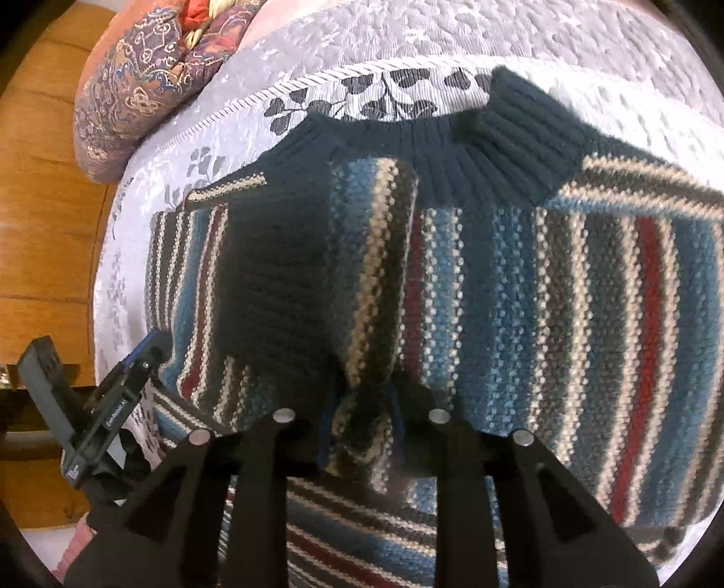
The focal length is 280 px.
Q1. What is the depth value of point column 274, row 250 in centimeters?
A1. 14.0 cm

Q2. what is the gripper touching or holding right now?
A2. a fold of the knitted sweater

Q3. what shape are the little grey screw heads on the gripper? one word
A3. round

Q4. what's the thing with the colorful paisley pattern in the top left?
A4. it looks like a bundle of paisley-patterned fabric.

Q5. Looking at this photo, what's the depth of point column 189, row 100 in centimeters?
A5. 29.3 cm

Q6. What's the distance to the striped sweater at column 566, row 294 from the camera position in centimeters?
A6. 8.8 cm

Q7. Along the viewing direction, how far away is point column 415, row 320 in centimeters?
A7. 11.7 cm

